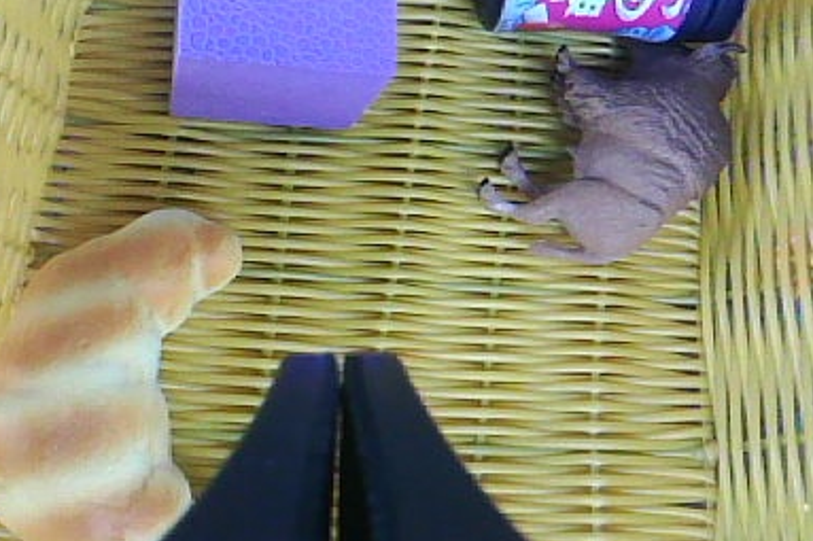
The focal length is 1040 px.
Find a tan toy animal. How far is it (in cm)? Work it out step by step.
Pixel: (654, 147)
Opposite edges: (556, 255), (677, 46)
Apparent span = √((677 − 556)² + (255 − 46)²) = 241 px
Actual span ≈ 7.9 cm
Depth = focal length × actual span ÷ apparent span = 1040 × 7.9 ÷ 241 = 34.1 cm
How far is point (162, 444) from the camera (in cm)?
27.6
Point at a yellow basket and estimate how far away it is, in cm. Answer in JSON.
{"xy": [716, 423], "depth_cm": 32.5}
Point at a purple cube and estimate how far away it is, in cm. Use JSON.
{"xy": [287, 5], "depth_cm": 28.7}
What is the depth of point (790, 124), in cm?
33.3
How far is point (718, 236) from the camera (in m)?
0.342
